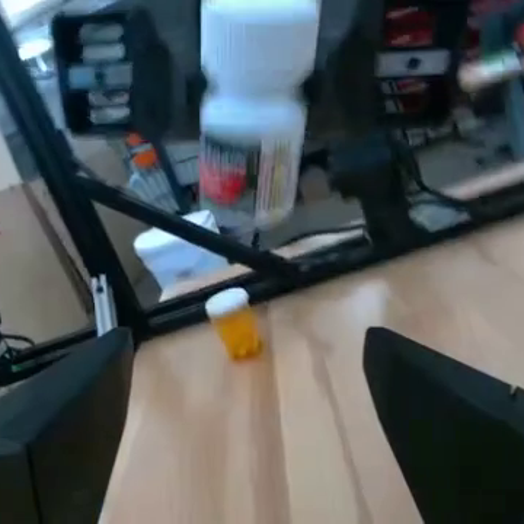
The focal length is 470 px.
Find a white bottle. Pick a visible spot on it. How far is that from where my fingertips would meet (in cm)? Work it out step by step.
Where the fingertips would meet: pixel (247, 344), depth ≈ 10.9 cm
White bottle: pixel (259, 34), depth ≈ 14.9 cm
Forward = object depth - fingertip depth = 14.9 - 10.9 = 4.0 cm
Right of the fingertips ≈ 0.8 cm
Down from the fingertips ≈ -9.2 cm
Straight-line distance = sqrt(forward^2 + right^2 + down^2) = sqrt(4.0^2 + 0.8^2 + (-9.2)^2) = 10.1 cm
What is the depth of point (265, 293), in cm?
60.2
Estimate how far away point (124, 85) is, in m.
0.22
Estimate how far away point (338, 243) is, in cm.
62.2
